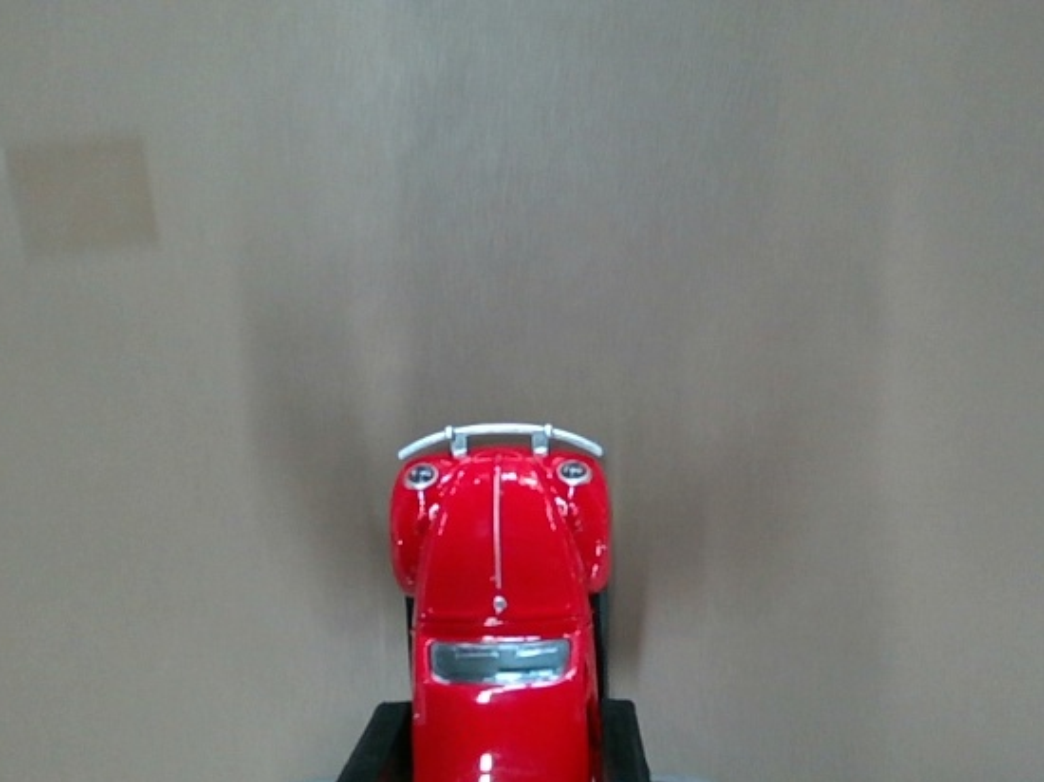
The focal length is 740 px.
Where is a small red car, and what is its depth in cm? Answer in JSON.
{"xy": [498, 503], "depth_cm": 12.9}
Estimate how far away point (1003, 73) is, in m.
0.152
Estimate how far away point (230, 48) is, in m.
0.150
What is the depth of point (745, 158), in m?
0.154
